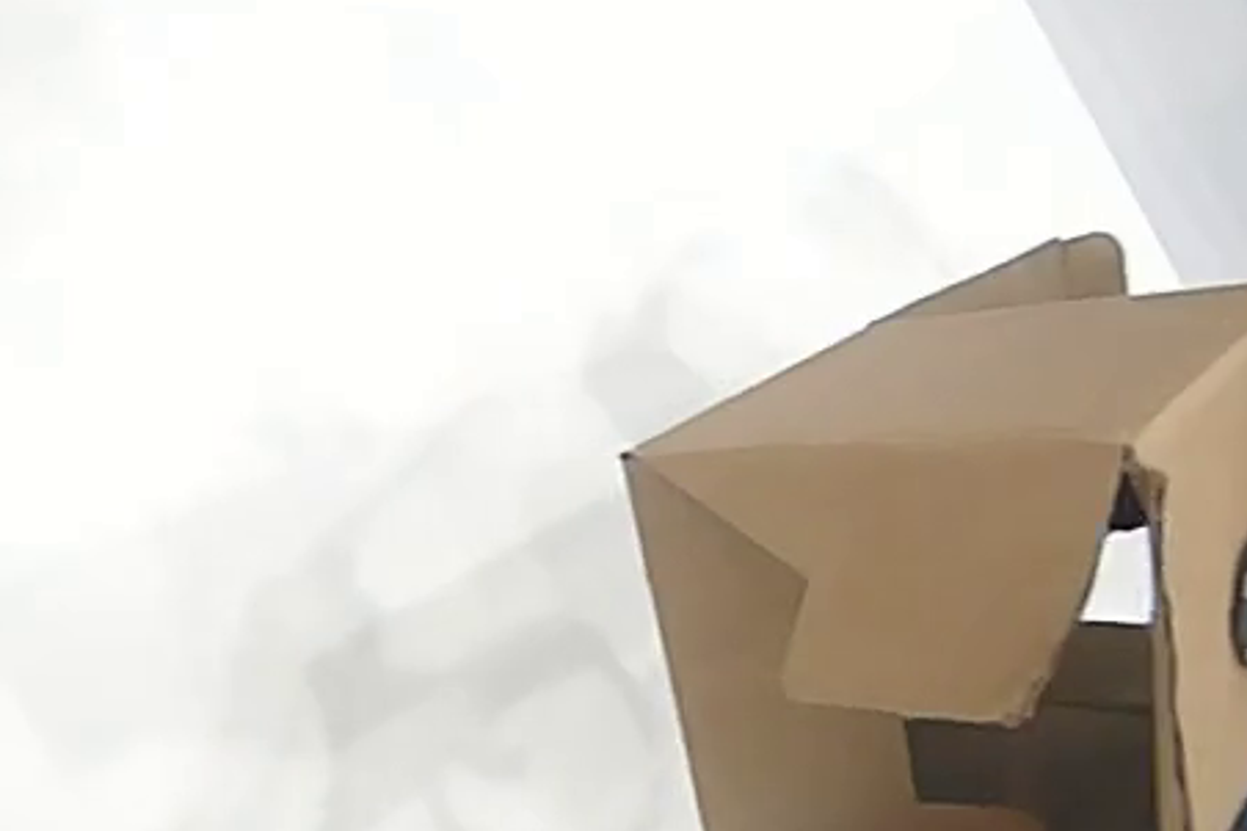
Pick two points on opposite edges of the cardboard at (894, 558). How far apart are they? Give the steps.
Real size: about 8.9 cm
Edges: (630, 494), (1231, 640)
Size in pixels = sqrt((1231 - 630)^2 + (640 - 494)^2) = 618 px
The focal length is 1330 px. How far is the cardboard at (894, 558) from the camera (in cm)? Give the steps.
Depth = focal length * real size / size in pixels = 1330 * 8.9 / 618 = 19.2 cm
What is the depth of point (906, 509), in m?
0.174
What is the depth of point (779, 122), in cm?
49.7
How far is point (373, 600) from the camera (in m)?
0.338
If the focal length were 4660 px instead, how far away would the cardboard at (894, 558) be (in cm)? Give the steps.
Depth = focal length * real size / size in pixels = 4660 * 8.9 / 618 = 67.1 cm
